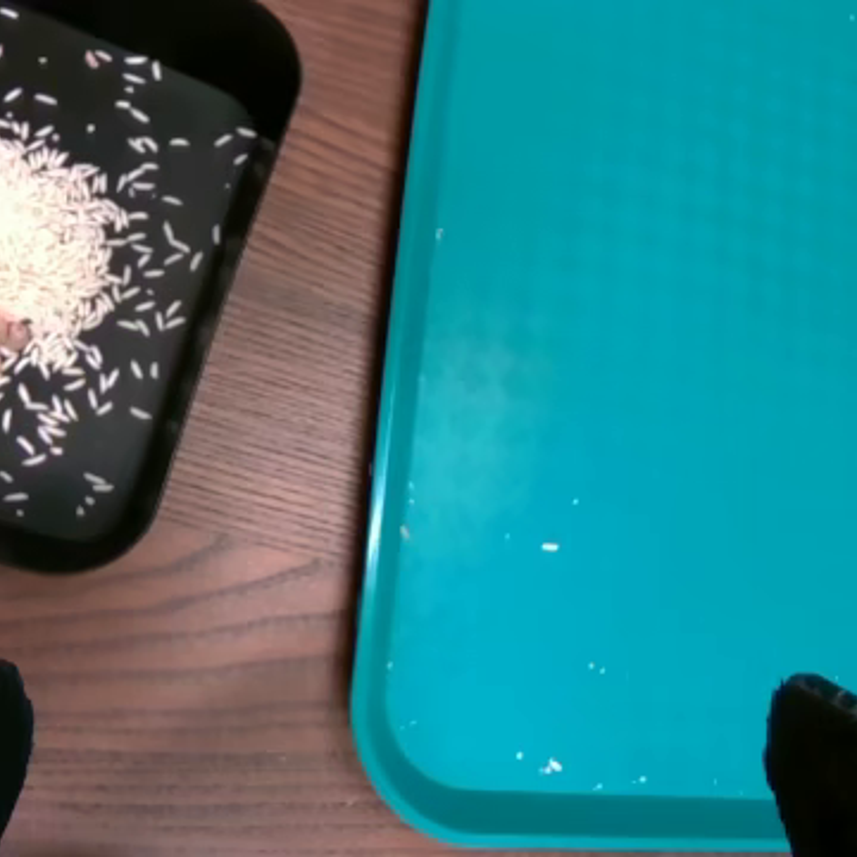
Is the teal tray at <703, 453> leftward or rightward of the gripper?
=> right
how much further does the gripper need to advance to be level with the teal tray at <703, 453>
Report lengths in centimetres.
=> 20.7cm
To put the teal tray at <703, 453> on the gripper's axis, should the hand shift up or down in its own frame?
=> down
